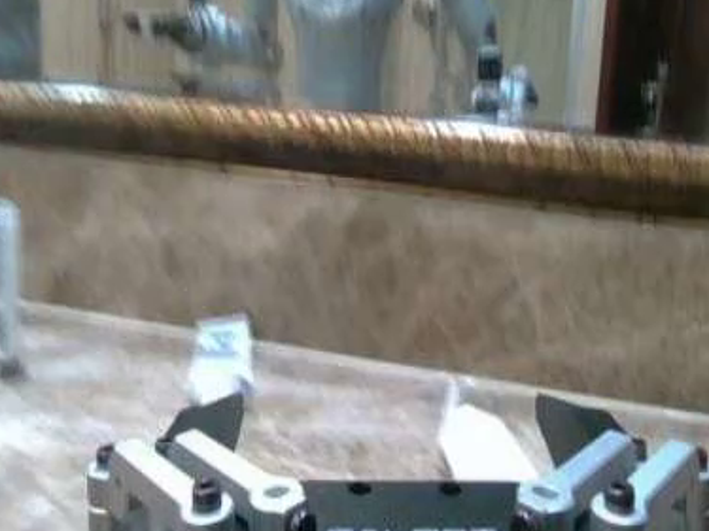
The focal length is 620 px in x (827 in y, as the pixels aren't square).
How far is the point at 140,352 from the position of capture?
23.17 inches

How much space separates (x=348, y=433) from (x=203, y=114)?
26.0 centimetres

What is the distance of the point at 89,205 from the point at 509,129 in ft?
1.382

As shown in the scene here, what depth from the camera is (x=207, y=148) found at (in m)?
0.593

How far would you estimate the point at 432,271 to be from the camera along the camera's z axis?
572 millimetres

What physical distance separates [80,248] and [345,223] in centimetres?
28.4

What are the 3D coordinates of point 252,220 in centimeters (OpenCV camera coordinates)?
(-9.9, -3.4, 59.9)

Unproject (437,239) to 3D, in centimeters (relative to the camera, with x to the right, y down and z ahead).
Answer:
(7.6, -1.9, 56.6)

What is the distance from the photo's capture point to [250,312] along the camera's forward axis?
615 mm

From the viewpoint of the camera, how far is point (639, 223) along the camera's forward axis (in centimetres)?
52.9

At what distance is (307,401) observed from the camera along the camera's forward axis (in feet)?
1.742

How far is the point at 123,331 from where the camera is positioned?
62.3 cm

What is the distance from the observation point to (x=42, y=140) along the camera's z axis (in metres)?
0.630

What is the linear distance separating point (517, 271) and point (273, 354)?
0.778 ft

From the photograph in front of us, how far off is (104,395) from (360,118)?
279mm

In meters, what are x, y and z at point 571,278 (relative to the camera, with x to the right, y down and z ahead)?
(0.194, 0.008, 0.548)

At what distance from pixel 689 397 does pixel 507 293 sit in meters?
0.172

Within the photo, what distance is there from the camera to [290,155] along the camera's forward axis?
57.5 centimetres
